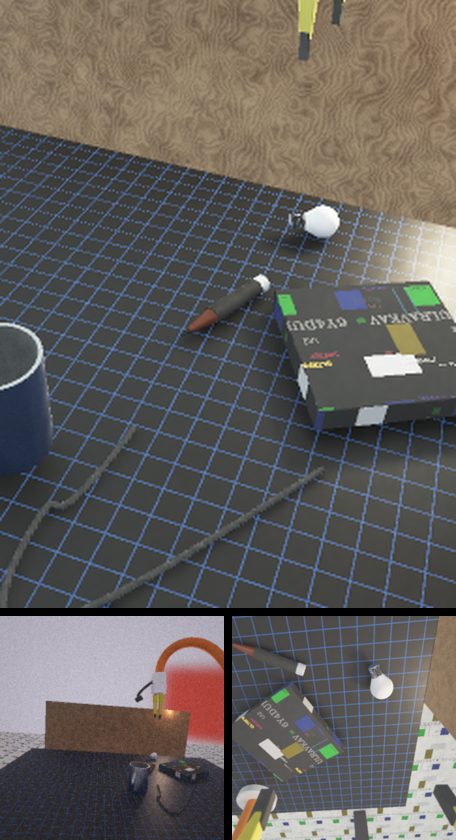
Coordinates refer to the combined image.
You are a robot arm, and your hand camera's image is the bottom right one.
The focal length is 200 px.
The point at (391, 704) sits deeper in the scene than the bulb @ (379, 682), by 53mm.
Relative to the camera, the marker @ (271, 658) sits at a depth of 280mm.
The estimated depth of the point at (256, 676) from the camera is 311mm.
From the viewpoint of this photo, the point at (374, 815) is 1827mm away.
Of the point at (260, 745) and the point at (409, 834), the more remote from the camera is the point at (409, 834).
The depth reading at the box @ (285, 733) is 345mm.
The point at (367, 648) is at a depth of 293mm.
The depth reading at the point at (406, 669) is 312mm.
